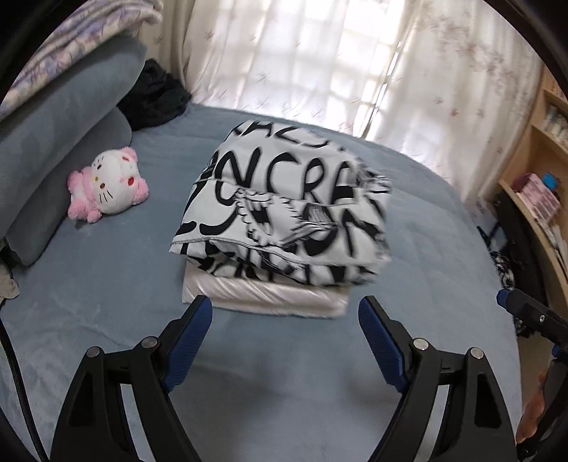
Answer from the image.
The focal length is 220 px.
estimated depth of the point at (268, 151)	13.8 in
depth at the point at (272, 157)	13.6 in
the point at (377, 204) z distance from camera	12.6 in
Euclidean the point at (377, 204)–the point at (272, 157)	7.3 in
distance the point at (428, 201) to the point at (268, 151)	29.2 in
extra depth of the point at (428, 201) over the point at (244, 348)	16.9 in
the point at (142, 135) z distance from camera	25.9 in
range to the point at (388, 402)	10.8 in
